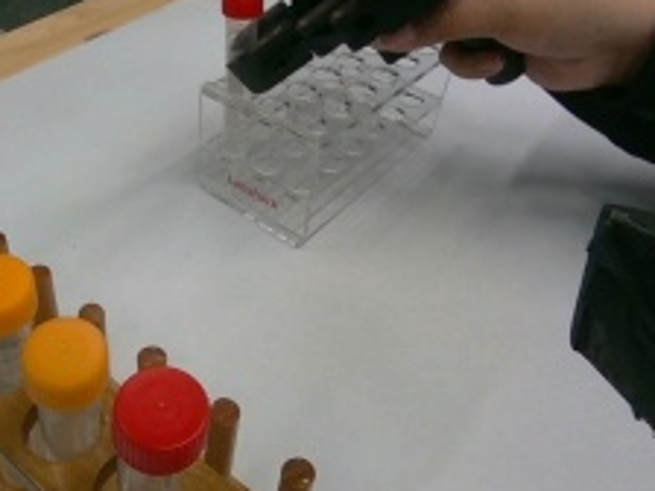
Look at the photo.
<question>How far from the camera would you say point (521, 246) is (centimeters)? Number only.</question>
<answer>39.2</answer>
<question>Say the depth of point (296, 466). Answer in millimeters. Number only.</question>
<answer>191</answer>
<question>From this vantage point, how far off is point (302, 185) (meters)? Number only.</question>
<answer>0.337</answer>
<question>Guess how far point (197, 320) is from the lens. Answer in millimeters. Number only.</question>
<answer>316</answer>
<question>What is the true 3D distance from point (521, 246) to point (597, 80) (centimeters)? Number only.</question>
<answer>10.3</answer>
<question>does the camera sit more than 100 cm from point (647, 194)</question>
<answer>No</answer>
